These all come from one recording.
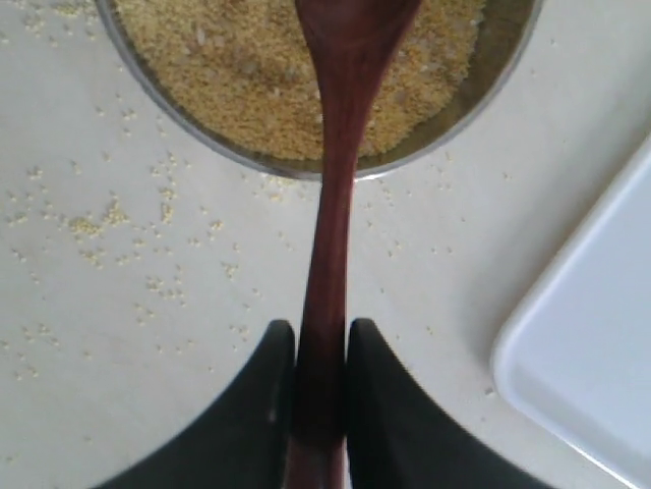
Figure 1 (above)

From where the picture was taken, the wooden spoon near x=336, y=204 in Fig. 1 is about 0.11m away.
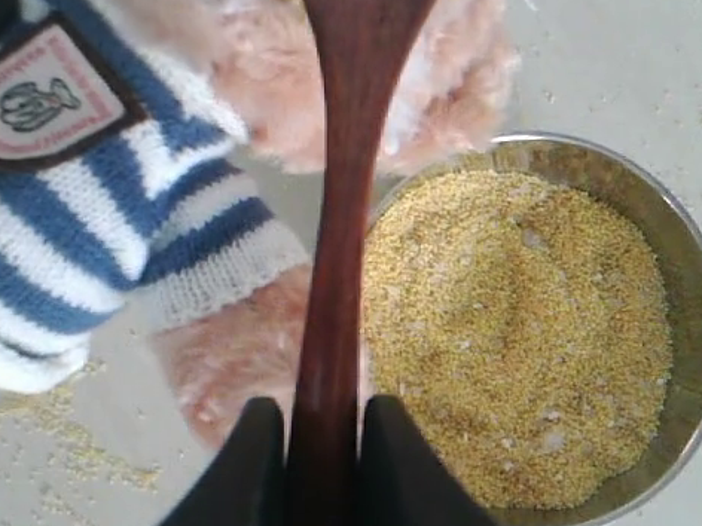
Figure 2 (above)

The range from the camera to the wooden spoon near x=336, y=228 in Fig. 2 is 0.11m.
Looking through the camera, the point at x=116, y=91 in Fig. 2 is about 0.16m away.
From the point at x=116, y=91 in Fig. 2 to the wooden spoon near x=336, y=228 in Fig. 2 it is 0.08m.
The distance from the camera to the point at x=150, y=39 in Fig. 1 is 0.15m.
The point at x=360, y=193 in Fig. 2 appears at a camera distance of 0.11m.
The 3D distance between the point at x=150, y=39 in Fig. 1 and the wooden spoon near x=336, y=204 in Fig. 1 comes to 0.08m.
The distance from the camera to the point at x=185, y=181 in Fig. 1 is 0.21m.
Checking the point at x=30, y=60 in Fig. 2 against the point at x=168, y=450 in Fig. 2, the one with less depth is the point at x=30, y=60 in Fig. 2.
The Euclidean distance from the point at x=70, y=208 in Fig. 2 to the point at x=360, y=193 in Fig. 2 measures 0.08m.
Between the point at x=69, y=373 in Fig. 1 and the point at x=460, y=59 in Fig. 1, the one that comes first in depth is the point at x=460, y=59 in Fig. 1.
